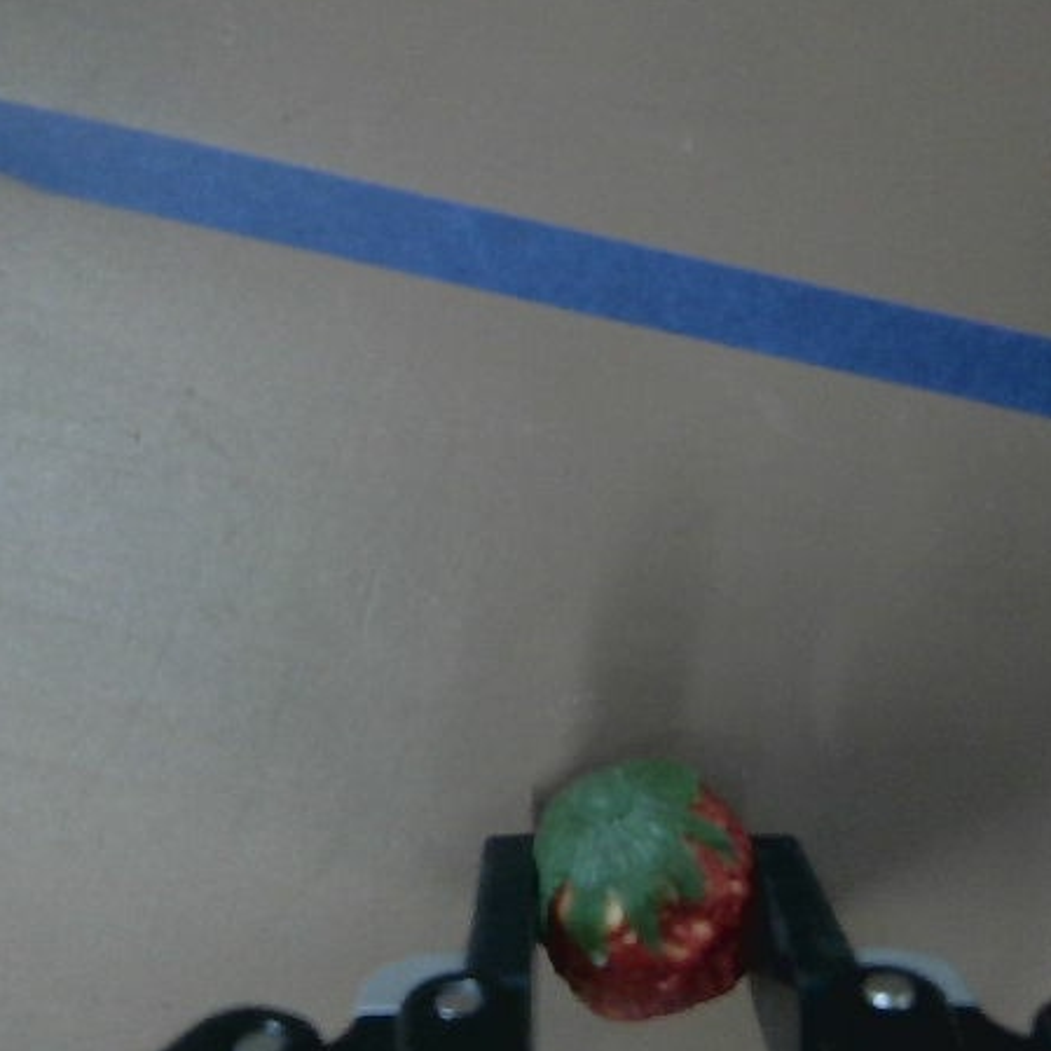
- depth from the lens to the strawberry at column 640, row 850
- approx. 13.8 cm
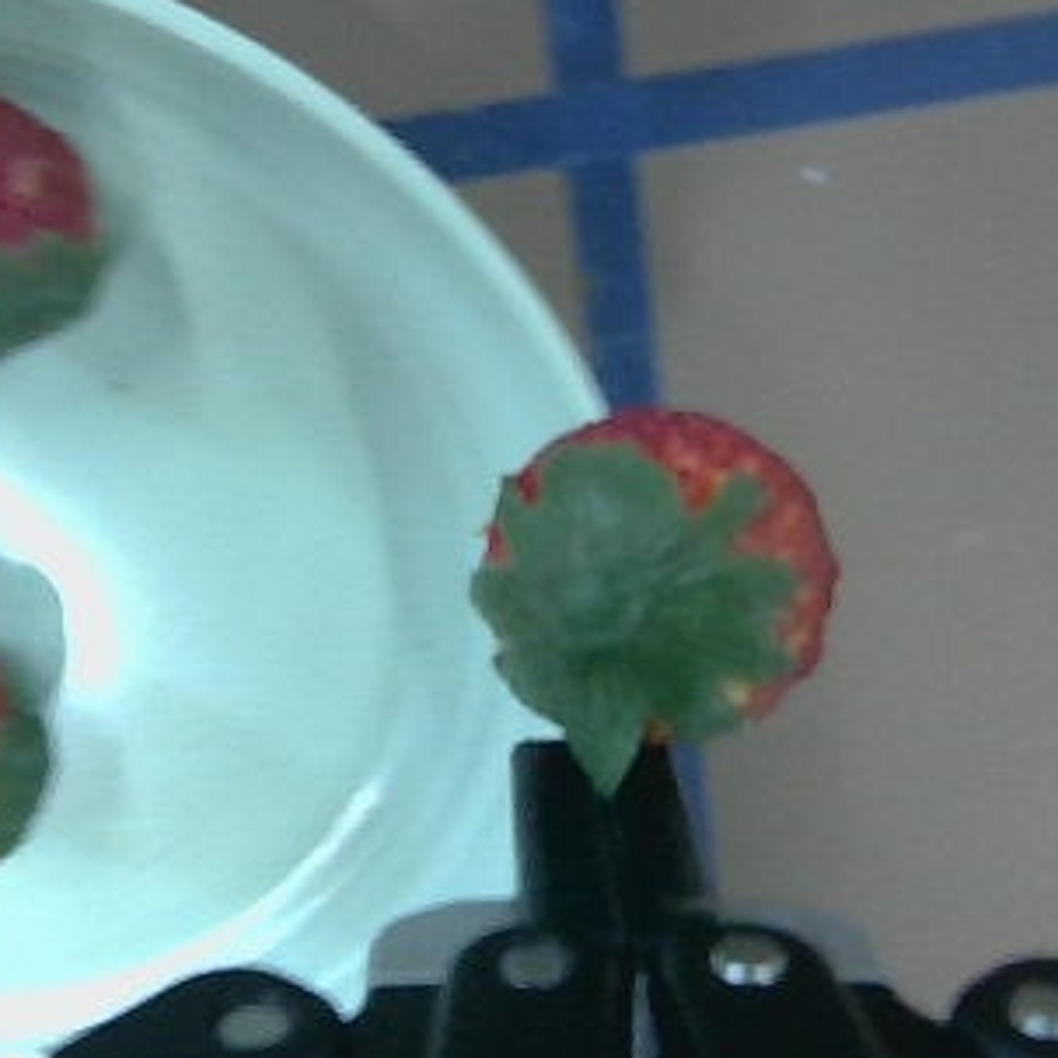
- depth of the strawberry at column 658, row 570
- approx. 14.5 cm
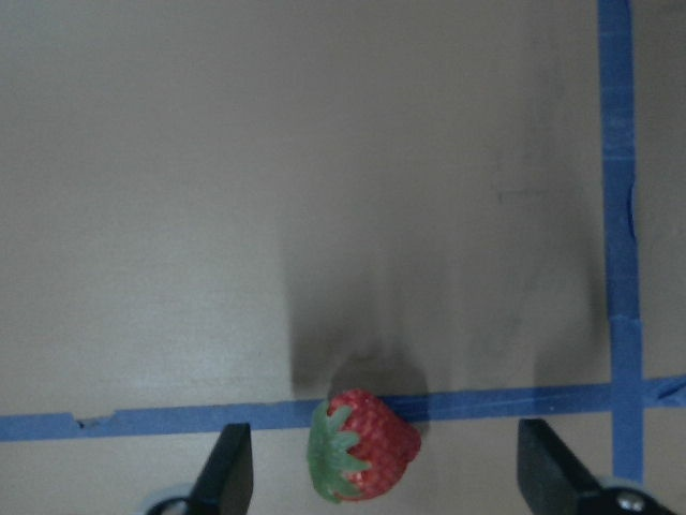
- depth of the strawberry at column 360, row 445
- approx. 14.2 cm
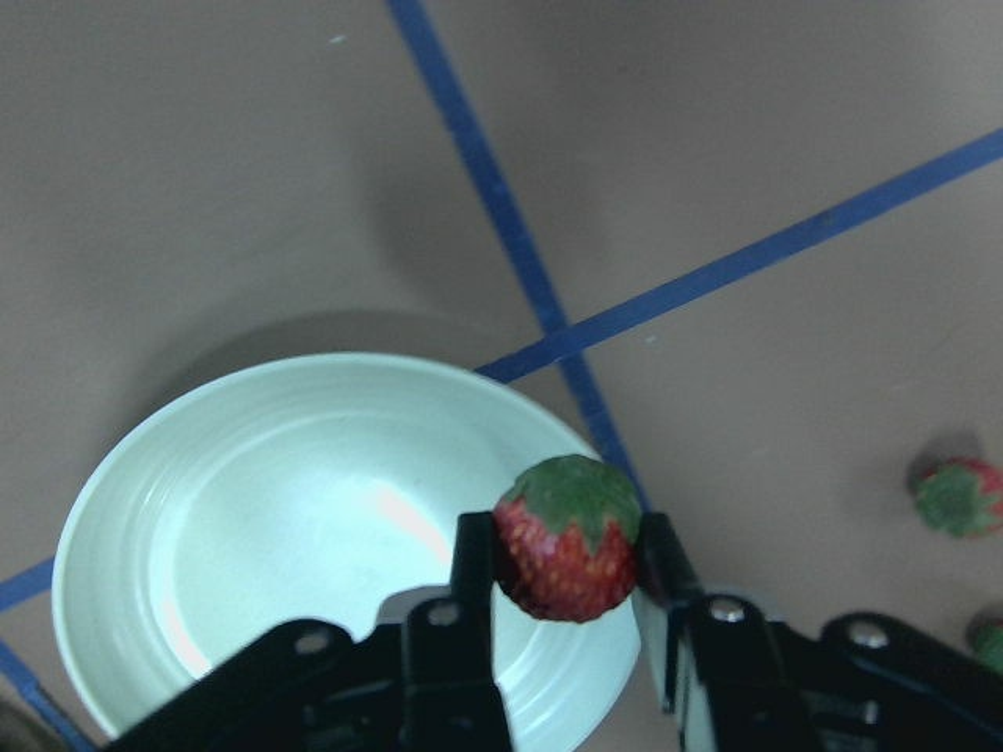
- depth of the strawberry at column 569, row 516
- approx. 14.0 cm
